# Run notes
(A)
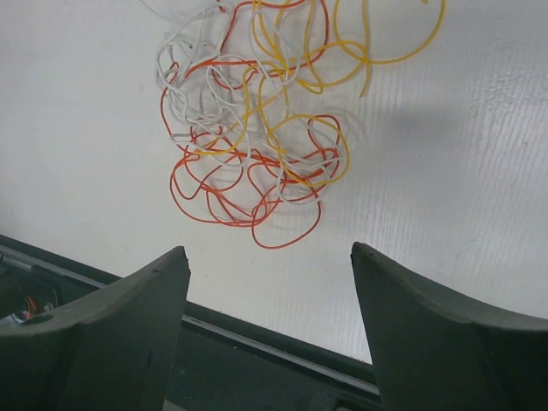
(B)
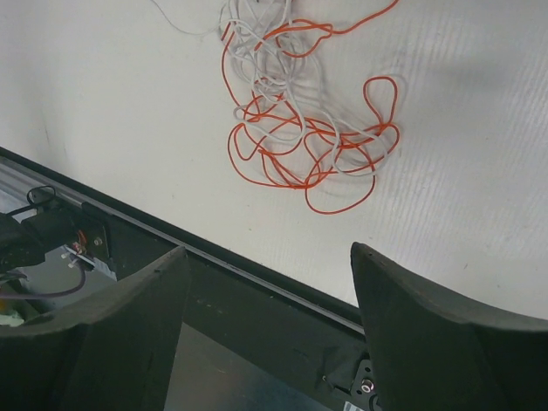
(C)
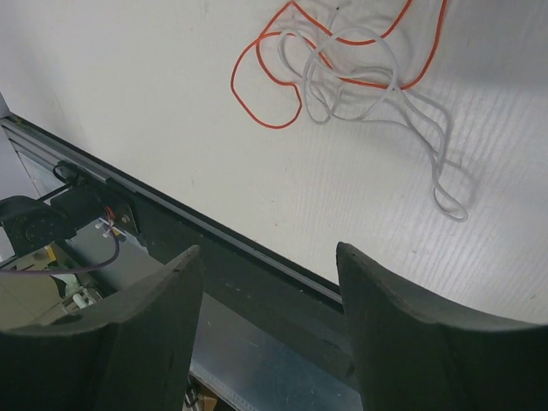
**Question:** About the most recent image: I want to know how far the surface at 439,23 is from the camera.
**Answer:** Looks like 178 mm.

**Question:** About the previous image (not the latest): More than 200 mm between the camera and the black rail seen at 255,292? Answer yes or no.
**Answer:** yes

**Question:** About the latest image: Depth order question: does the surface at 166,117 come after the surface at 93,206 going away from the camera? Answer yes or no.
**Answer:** no

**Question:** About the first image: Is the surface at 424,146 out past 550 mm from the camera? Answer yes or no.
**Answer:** no

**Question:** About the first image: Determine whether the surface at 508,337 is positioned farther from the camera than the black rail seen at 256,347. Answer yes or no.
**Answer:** no

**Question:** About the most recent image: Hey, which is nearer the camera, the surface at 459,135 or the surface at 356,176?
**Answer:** It looks like the surface at 459,135 is nearer.

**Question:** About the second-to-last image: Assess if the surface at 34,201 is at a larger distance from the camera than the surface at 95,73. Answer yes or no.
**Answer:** yes

